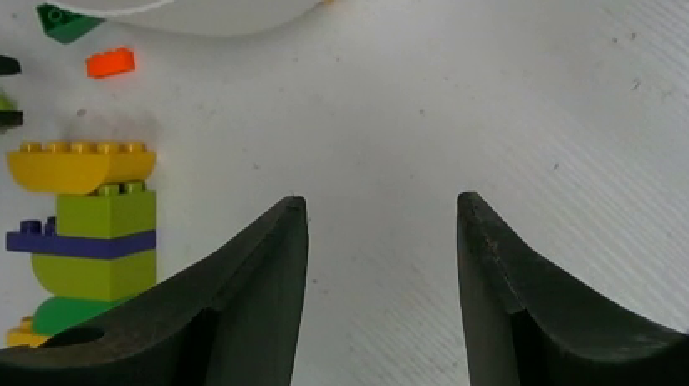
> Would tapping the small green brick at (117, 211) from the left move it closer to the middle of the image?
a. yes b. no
a
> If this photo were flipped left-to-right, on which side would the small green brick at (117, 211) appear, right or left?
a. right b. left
a
